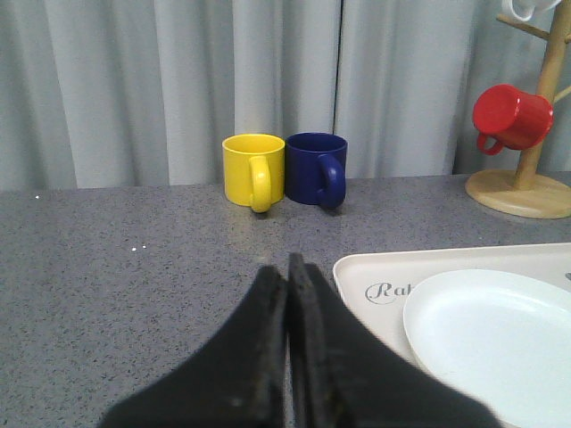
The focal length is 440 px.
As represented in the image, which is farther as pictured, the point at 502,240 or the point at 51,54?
the point at 51,54

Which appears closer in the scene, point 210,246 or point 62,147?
point 210,246

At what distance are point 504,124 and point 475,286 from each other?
0.22 metres

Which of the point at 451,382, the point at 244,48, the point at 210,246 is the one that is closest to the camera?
the point at 451,382

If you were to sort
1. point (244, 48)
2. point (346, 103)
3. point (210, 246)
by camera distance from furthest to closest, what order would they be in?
point (346, 103) > point (244, 48) > point (210, 246)

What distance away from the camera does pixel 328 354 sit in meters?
0.07

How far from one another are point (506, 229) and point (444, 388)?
0.56 m

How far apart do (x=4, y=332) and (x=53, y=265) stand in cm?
10.4

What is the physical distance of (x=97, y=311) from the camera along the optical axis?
1.354 ft

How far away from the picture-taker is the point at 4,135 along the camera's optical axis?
64.1 centimetres

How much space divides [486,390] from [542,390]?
42mm

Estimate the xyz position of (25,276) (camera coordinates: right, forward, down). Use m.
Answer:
(-0.273, 0.461, 0.087)

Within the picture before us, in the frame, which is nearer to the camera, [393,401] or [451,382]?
[393,401]

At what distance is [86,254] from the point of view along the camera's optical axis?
0.50 meters

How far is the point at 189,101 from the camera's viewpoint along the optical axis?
634 mm

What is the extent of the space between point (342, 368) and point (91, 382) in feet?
1.10

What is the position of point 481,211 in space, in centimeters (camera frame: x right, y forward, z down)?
(26.7, 60.3, 2.4)

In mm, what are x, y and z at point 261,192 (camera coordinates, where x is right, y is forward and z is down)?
(-31, 557, -3)

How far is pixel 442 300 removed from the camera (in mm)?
421

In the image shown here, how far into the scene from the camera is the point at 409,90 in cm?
66.1

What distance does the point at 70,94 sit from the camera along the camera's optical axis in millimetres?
608

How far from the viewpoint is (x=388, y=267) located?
1.571 feet

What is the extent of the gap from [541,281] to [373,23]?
39.2cm
